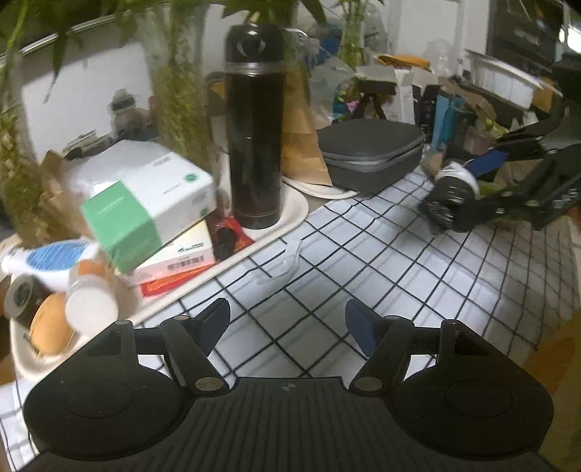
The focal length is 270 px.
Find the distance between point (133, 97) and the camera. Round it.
54 centimeters
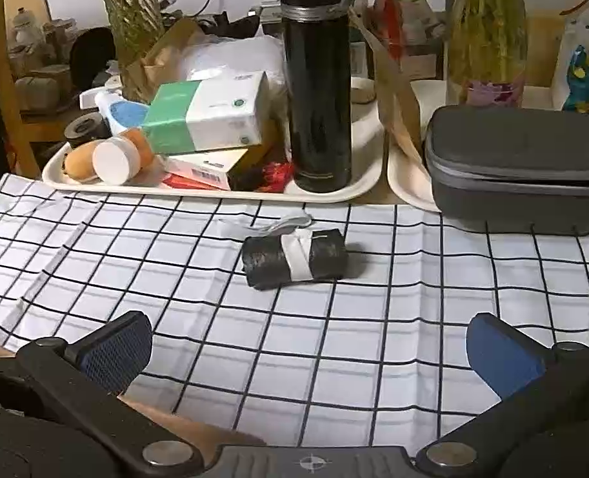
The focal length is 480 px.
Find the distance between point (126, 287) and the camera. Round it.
43 centimeters
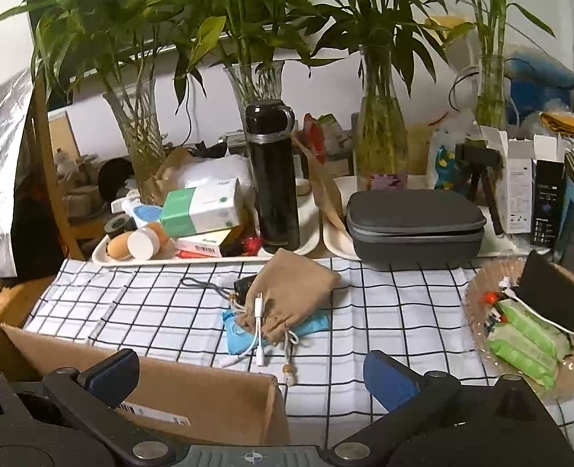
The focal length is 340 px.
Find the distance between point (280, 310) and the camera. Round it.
41 centimeters
